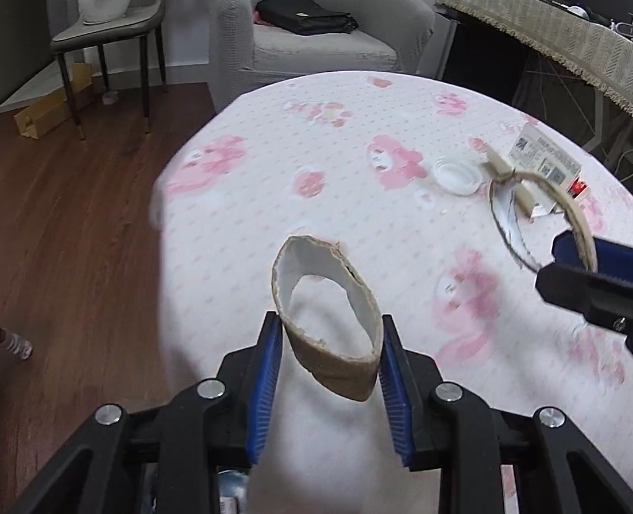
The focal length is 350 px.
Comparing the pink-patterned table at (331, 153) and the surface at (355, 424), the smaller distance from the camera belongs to the surface at (355, 424).
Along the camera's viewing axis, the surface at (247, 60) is 875 mm out.
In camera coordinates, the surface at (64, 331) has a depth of 642 mm.
